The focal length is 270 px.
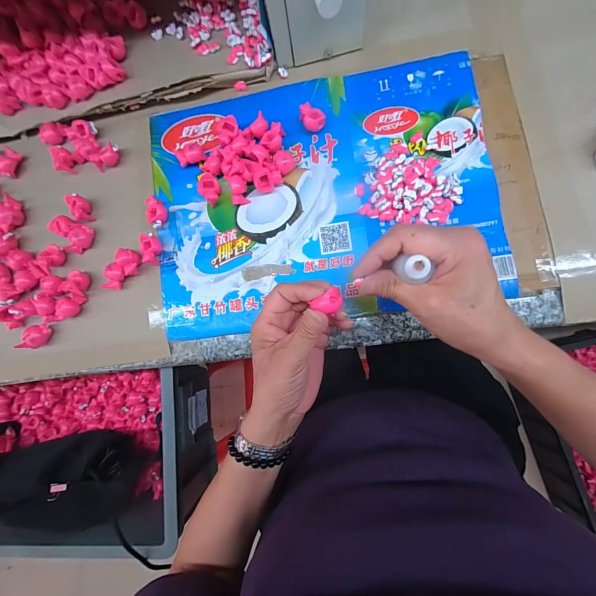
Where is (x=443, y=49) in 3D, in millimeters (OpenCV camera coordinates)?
(172, -294, 324)

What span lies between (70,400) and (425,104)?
0.747 meters

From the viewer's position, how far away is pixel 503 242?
11.32 inches

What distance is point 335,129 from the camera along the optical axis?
1.066 ft

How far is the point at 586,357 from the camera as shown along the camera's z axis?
804mm

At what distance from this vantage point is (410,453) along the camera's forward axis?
0.267m

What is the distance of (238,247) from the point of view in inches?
12.69

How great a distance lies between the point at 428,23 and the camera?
332 millimetres

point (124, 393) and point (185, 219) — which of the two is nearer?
point (185, 219)

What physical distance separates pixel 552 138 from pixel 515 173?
0.059m

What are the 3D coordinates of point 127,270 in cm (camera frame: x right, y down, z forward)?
(-19.4, -3.1, 31.2)

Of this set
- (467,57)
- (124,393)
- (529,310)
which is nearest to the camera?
(529,310)

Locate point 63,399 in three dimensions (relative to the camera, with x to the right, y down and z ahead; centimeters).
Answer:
(-45.0, 19.4, 52.6)

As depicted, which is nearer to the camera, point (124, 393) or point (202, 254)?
point (202, 254)

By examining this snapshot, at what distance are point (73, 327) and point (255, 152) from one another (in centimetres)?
31.0

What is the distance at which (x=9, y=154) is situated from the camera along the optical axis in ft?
1.184

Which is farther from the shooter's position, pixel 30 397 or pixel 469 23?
pixel 30 397

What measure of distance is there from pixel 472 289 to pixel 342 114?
26.7 cm

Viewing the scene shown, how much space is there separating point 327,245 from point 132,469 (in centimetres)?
44.2

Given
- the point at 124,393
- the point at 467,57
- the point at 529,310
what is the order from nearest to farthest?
1. the point at 529,310
2. the point at 467,57
3. the point at 124,393

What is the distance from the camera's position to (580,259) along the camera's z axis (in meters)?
0.276

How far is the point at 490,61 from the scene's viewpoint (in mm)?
313

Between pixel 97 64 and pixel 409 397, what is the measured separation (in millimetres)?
570
